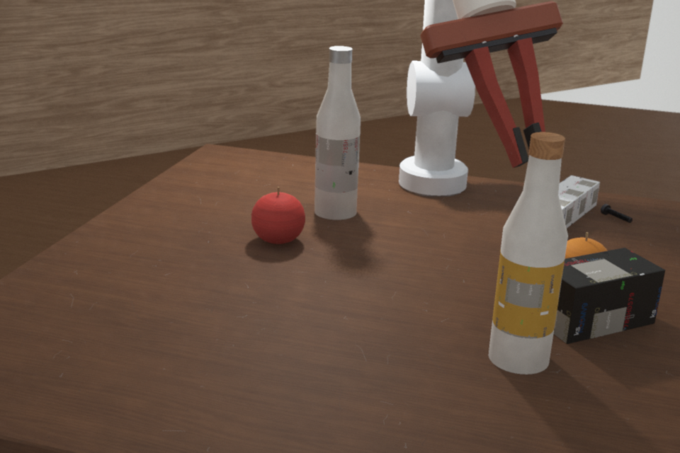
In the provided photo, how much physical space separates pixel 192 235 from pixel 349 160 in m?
0.233

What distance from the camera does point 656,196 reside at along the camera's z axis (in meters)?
3.857

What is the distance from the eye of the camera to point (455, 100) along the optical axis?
122.1 cm

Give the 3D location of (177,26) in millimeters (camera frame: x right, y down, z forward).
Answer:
(-777, -957, 4039)

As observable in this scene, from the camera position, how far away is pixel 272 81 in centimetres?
443.4

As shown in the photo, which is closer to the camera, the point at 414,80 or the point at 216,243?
the point at 216,243

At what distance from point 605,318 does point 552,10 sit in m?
0.323

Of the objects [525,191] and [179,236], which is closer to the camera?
[525,191]

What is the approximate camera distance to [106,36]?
3865 millimetres

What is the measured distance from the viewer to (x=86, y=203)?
354.6cm

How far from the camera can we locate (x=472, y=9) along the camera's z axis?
2.683ft

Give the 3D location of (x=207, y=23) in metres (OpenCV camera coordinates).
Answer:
(-0.644, -0.993, 4.120)

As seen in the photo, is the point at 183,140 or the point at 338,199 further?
the point at 183,140

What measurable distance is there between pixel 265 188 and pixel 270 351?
1.542ft

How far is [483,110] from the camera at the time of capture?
517.2 centimetres

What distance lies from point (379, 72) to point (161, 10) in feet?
4.472

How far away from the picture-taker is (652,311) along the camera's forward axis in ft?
3.000
